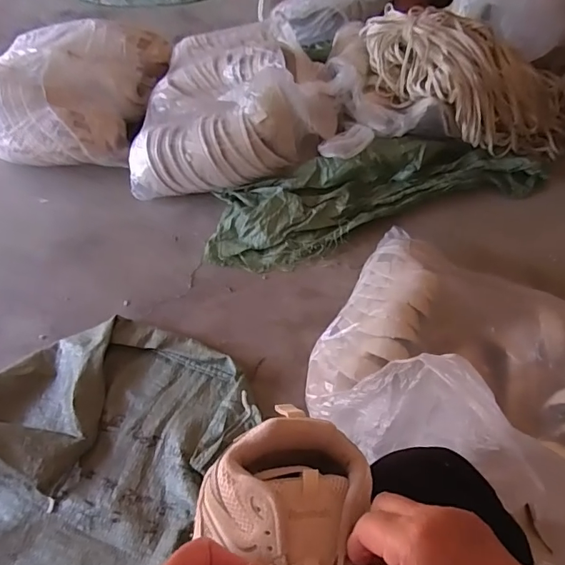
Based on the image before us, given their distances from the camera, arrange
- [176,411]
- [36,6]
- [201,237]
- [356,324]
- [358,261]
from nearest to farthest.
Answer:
[356,324] → [176,411] → [358,261] → [201,237] → [36,6]

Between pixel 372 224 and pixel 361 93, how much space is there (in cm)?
28.6

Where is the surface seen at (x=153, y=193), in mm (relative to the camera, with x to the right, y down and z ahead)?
(-299, -206, 1131)

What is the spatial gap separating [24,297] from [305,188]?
63.3 cm

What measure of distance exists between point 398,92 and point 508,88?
240 millimetres

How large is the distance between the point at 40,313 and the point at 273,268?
1.586 feet

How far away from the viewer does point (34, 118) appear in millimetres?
1127

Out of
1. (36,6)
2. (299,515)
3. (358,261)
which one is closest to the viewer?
(299,515)

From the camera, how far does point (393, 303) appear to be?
686mm

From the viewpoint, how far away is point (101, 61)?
47.71 inches

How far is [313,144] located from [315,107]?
0.295 feet

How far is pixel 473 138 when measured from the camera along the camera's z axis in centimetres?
103.2

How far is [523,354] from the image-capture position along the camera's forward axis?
2.155ft

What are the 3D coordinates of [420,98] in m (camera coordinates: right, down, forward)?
(0.300, -0.397, 1.017)

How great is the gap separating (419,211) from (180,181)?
536 mm

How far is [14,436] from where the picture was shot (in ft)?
2.493

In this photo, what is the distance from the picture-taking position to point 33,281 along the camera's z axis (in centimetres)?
100.4

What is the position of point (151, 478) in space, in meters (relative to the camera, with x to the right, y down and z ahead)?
(-0.213, 0.322, 0.769)

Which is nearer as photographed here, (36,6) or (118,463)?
(118,463)

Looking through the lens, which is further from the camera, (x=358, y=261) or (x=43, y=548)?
(x=358, y=261)

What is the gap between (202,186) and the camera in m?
1.085

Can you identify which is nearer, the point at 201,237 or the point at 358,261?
the point at 358,261

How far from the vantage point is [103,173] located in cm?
121.7
